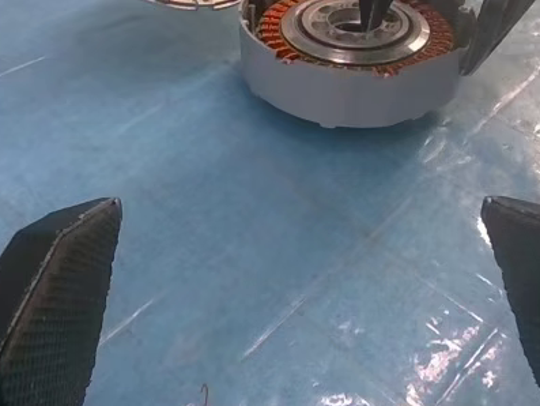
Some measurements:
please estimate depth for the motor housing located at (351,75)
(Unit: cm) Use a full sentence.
The camera is separated from the motor housing located at (351,75) by 19.2 cm.
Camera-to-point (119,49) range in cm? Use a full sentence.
The range from the camera to point (119,49) is 26.7 cm.
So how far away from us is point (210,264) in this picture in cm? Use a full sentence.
Looking through the camera, point (210,264) is about 18.2 cm away.
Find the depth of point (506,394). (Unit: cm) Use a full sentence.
The distance from the camera to point (506,394) is 15.5 cm.
